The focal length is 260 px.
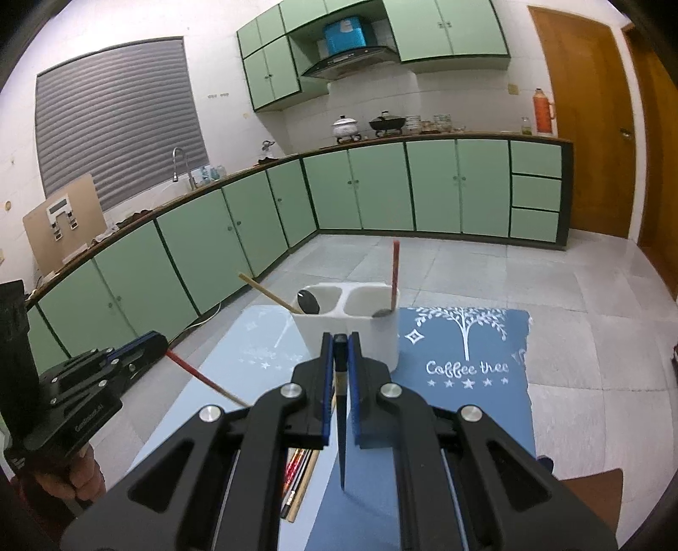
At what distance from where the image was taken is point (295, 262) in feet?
6.610

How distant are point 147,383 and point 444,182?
89.90 inches

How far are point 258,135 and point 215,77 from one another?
0.802 meters

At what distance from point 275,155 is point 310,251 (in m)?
1.222

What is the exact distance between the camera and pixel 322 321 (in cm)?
34.2

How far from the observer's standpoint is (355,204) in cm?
208.5

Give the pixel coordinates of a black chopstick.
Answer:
(341,431)

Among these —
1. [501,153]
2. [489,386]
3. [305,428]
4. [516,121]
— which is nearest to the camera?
[305,428]

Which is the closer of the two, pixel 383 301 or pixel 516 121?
pixel 383 301

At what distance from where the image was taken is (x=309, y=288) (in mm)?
405

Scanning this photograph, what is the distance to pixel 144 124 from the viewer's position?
1.301 m

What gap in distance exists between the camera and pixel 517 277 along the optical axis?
4.129 feet

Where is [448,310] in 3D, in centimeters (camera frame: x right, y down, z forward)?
(20.7, 6.4, 46.1)

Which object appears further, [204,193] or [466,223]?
[466,223]

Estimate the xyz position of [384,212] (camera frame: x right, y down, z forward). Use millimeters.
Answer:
(351, -510, 1989)

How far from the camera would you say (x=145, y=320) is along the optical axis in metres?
1.168

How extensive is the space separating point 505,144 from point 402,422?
178.0 centimetres

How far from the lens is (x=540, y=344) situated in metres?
0.849
